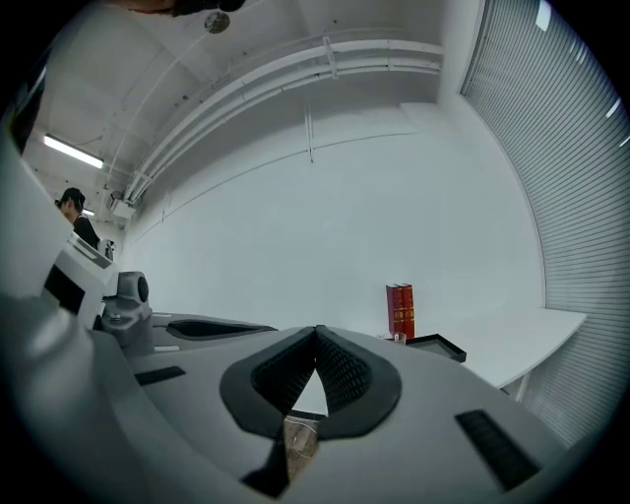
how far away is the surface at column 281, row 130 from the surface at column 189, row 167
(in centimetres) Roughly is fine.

roughly 162 cm

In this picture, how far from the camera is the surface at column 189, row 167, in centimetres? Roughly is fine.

roughly 167 cm

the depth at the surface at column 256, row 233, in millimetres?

roughly 1103 mm

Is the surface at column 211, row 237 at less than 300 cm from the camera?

yes

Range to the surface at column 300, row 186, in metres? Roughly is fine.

roughly 1.06 m

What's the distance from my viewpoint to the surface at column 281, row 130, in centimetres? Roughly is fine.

roughly 124 cm

